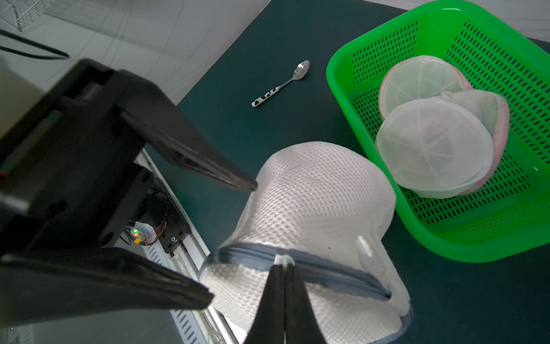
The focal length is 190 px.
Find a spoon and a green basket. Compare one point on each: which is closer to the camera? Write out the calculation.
Spoon: at (300, 70), depth ≈ 50.6 cm
Green basket: at (482, 226), depth ≈ 27.7 cm
Compare the depths: 27.7 < 50.6
Answer: green basket
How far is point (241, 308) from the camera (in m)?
0.114
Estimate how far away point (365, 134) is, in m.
0.304
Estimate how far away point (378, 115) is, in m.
0.401
